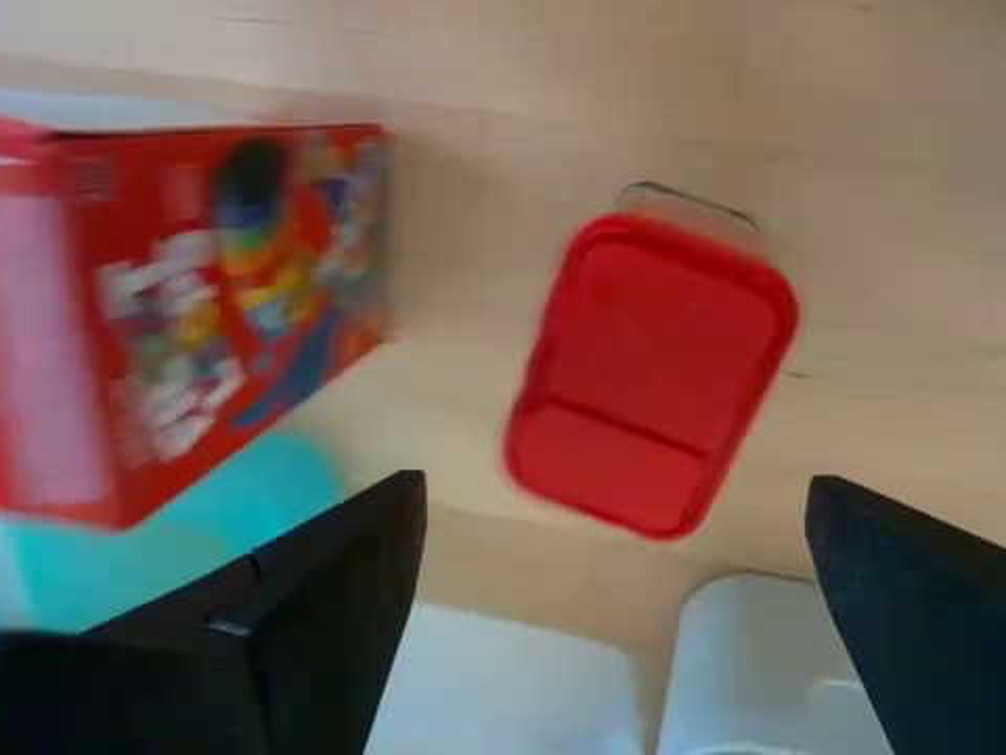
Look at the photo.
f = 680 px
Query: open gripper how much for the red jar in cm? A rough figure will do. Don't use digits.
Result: Five centimetres
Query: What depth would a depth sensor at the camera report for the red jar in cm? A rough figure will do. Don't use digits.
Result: Fourteen centimetres
